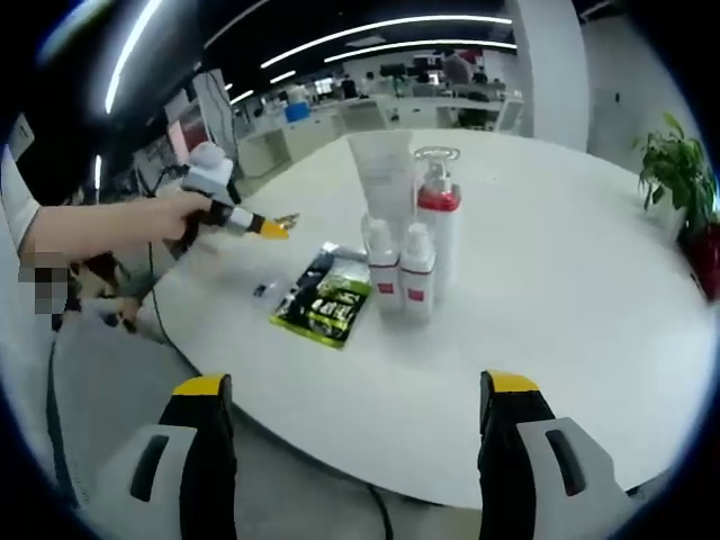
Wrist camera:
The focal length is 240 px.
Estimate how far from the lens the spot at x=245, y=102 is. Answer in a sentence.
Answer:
Relative to the camera, the spot at x=245, y=102 sits at a depth of 366.0 cm.
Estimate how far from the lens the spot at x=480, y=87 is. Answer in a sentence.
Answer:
Relative to the camera, the spot at x=480, y=87 sits at a depth of 241.0 cm.
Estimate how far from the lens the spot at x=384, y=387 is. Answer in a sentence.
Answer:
Relative to the camera, the spot at x=384, y=387 sits at a depth of 21.1 cm.
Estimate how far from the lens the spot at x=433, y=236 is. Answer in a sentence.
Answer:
Relative to the camera, the spot at x=433, y=236 sits at a depth of 21.0 cm.
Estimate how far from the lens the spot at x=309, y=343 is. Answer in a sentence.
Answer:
Relative to the camera, the spot at x=309, y=343 sits at a depth of 26.7 cm.
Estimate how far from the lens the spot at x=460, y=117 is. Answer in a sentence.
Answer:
Relative to the camera, the spot at x=460, y=117 sits at a depth of 246.5 cm.
